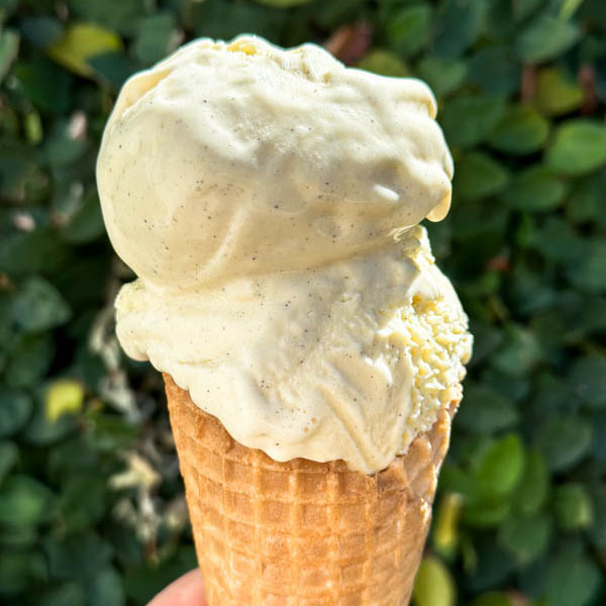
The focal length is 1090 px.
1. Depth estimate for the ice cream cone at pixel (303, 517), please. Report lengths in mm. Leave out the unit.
237
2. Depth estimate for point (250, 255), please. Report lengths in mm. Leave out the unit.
224
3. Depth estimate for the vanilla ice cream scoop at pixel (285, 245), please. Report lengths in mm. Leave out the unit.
223
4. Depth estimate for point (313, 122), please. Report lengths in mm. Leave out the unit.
222
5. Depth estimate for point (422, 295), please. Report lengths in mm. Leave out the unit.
237
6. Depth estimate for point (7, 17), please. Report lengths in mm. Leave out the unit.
314
